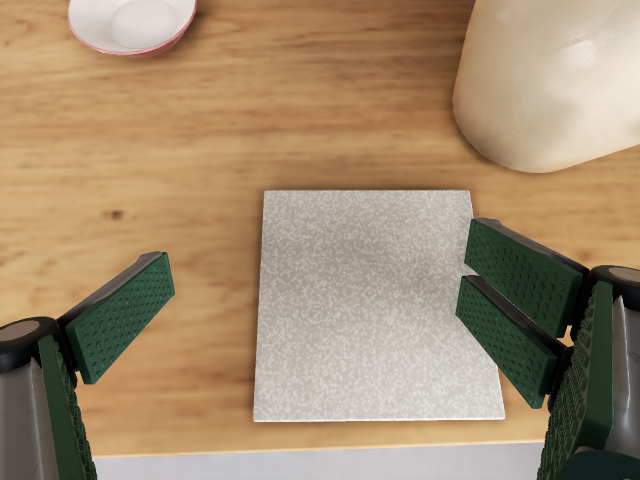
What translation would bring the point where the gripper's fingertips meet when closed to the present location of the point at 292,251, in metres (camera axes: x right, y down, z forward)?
(-0.018, -0.010, 0.035)

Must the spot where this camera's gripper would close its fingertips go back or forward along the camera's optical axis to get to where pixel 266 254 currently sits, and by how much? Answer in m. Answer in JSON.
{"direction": "forward", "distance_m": 0.034}

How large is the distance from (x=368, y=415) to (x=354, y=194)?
5.60 inches

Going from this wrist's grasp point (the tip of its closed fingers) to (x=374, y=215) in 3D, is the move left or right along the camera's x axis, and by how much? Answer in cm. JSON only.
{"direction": "right", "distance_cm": 4.0}

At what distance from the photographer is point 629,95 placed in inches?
5.86

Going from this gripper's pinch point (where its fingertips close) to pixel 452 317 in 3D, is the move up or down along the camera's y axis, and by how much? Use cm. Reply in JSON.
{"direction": "down", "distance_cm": 3.2}

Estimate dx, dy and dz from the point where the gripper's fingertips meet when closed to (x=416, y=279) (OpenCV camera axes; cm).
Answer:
(6.5, 0.9, 3.0)

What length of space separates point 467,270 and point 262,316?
0.14 m

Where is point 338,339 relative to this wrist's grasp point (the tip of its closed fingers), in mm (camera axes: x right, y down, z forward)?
(13, 45, 19)

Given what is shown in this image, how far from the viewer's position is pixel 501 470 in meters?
0.34

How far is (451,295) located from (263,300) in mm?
123

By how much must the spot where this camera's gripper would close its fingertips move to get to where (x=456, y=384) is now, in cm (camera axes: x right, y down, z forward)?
(8.4, 7.0, 1.2)

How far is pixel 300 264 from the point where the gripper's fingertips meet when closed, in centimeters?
3.5

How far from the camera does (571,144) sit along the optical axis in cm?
18.7

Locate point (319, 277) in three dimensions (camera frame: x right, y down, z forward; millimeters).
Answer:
(0, 25, 205)

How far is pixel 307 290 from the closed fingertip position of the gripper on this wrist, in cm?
3.2

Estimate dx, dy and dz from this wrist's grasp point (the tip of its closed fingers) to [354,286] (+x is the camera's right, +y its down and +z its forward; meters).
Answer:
(0.024, 0.013, 0.029)

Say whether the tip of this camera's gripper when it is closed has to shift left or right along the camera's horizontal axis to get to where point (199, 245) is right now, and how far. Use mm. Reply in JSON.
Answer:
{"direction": "left", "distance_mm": 88}

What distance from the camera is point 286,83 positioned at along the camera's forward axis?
0.27 m

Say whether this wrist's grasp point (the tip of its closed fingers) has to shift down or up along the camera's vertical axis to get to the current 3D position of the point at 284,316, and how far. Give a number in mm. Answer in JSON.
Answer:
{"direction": "down", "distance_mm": 31}
